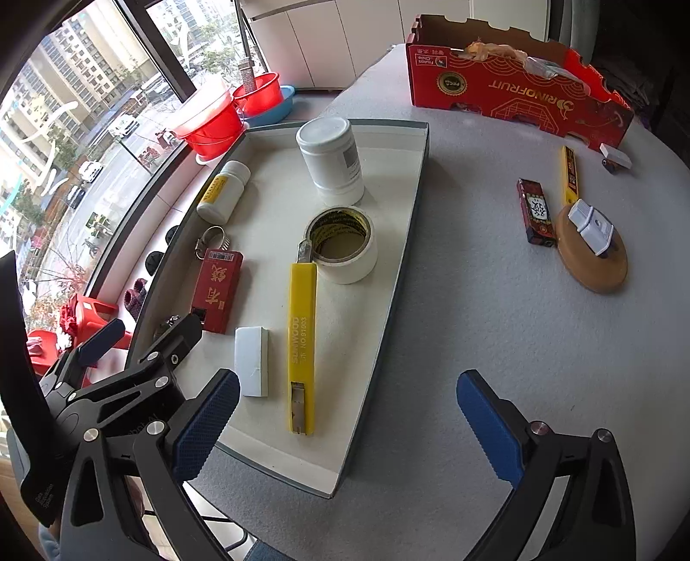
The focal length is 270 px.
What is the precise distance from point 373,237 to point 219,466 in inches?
8.12

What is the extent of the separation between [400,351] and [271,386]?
3.66 inches

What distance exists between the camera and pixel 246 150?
25.6 centimetres

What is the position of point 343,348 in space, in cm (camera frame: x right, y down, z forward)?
(-0.3, 3.5, 17.3)

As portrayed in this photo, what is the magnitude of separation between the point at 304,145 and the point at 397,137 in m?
0.11

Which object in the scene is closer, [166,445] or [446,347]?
[166,445]

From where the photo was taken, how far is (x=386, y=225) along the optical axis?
199 mm

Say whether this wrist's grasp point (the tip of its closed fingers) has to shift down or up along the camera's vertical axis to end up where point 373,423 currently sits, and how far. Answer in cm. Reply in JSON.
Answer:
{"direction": "down", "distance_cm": 4.5}

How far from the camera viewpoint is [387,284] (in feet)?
0.60

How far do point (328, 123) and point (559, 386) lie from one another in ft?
0.80

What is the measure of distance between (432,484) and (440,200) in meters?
0.21

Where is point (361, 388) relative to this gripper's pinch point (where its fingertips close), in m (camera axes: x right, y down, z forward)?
(0.007, 0.023, 0.033)

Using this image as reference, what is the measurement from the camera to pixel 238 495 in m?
0.15

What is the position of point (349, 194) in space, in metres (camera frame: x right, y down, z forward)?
(0.001, -0.079, 0.198)

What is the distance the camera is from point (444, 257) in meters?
0.18

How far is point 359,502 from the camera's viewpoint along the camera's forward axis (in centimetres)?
13.6

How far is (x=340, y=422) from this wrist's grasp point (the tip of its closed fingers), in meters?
0.05

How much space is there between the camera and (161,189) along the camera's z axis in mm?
1064

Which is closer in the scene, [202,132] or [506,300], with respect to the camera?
[506,300]

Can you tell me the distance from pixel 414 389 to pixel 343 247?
0.11 metres

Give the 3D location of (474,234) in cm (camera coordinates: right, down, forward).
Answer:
(9.7, -4.6, 18.6)

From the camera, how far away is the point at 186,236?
0.713ft

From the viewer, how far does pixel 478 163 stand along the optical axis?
0.686 feet

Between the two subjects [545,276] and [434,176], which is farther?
[434,176]

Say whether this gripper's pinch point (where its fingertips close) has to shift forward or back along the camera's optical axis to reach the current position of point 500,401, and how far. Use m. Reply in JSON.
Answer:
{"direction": "back", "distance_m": 0.049}

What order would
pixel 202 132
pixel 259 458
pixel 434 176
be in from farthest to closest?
pixel 202 132 → pixel 434 176 → pixel 259 458

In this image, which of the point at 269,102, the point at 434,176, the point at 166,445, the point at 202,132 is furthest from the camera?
the point at 269,102
